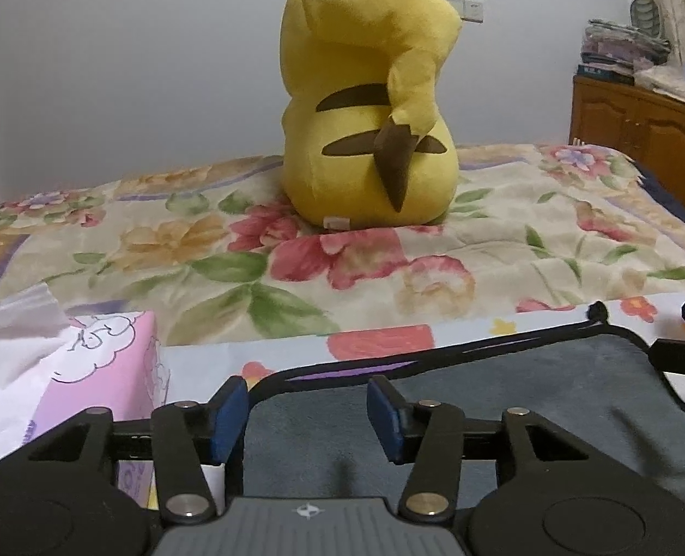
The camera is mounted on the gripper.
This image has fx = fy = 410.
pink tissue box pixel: 110,367
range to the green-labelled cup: No green-labelled cup in view.
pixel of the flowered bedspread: 252,263
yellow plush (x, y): 367,95
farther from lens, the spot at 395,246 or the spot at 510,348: The spot at 395,246.
